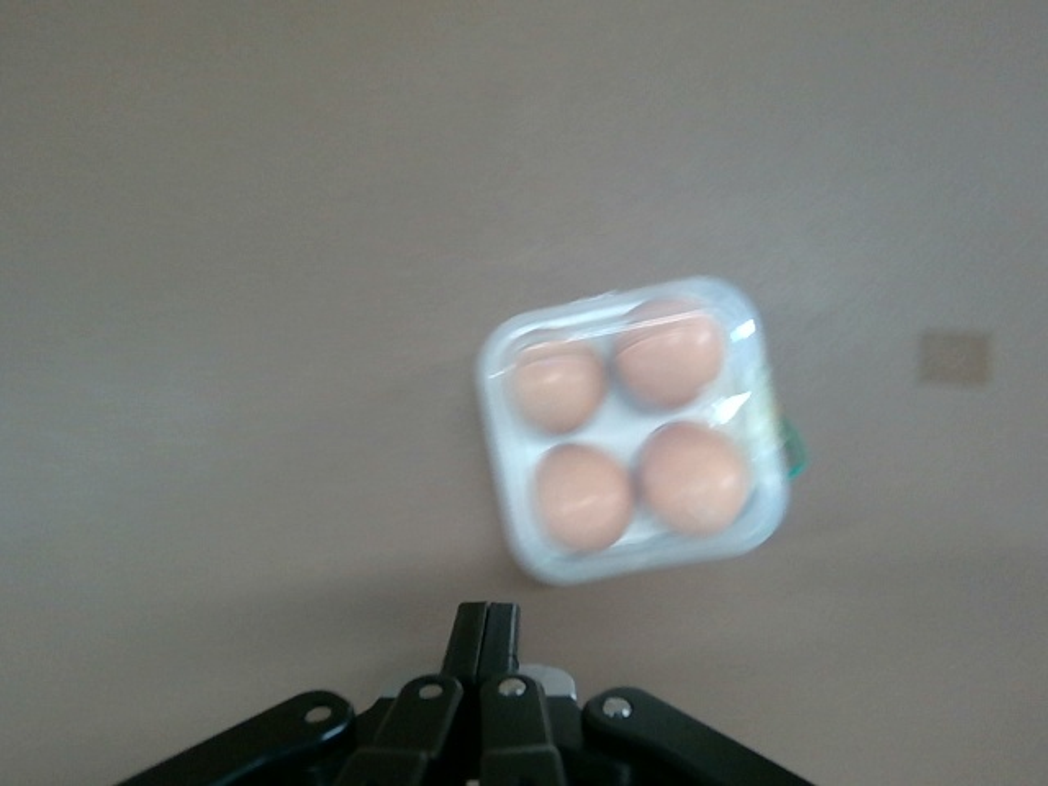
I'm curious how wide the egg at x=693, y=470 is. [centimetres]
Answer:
4.0
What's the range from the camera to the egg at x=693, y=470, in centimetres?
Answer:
22.7
